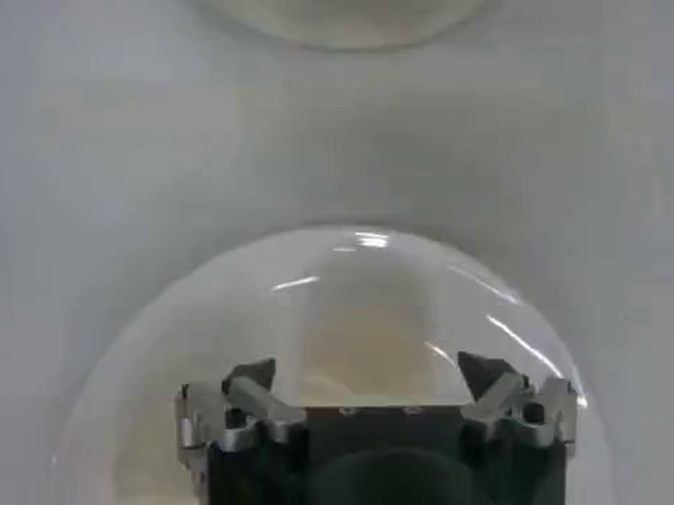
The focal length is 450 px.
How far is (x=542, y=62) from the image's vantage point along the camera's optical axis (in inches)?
12.06

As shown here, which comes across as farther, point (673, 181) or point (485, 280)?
point (673, 181)

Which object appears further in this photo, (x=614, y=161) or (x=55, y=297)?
(x=614, y=161)

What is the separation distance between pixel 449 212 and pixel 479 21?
0.136 meters

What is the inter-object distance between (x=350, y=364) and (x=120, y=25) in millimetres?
254

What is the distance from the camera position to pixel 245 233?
0.275 metres

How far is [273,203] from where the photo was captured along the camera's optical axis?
279 mm

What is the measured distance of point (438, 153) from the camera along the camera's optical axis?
29.2cm

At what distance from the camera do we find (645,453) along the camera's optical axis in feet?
0.927

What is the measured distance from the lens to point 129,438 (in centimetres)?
24.4

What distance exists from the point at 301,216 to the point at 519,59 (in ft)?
0.610

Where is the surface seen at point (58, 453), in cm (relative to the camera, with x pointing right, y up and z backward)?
(-14.6, -10.5, -23.5)

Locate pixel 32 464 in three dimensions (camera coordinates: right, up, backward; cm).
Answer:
(-17.1, -11.9, -25.1)

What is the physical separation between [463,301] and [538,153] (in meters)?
0.117

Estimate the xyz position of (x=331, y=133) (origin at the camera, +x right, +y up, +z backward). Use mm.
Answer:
(-3, 76, -287)

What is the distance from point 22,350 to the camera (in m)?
0.257

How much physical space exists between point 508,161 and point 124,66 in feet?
0.828

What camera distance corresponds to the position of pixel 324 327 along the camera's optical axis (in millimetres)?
265

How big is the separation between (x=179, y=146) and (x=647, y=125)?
0.318 m

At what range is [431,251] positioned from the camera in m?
0.263

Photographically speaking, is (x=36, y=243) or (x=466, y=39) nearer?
(x=36, y=243)
